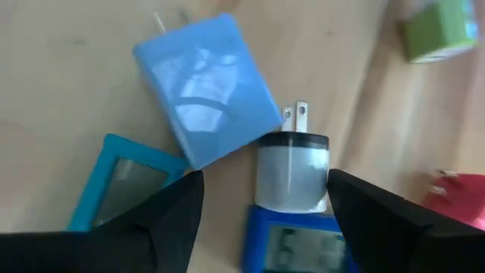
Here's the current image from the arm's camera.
Question: Could you tell me the width of the lavender block? I need it in cm. Number only.
Answer: 4.4

Question: Distance of the teal flat rectangle from the lens? I need it in cm. Number only.
Answer: 10.5

Question: Checking: how far is the lavender block from my camera right now? I need it in cm. Number only.
Answer: 10.3

Question: How far apart, point to point, are the lavender block at (208, 83) and the grey plug cube at (292, 171)? I need it in cm. Number only.
Answer: 5.1

